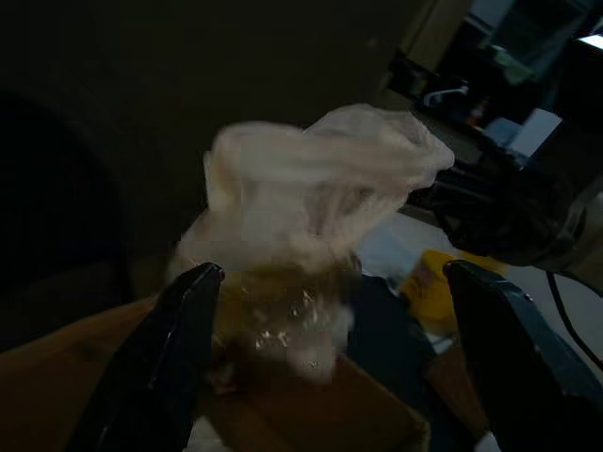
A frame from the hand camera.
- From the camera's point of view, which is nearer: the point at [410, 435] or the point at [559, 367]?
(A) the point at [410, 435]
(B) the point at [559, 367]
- B
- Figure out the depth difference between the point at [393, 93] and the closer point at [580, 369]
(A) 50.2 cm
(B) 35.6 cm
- A
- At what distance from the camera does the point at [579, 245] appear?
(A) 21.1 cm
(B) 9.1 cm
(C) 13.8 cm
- A
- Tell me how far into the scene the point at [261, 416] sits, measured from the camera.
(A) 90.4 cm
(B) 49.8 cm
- B
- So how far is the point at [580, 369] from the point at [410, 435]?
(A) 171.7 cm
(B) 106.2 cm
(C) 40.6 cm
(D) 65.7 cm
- C
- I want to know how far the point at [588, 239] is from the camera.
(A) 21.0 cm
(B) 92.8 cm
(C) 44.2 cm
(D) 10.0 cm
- A
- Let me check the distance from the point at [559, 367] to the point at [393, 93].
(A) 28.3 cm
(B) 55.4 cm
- B
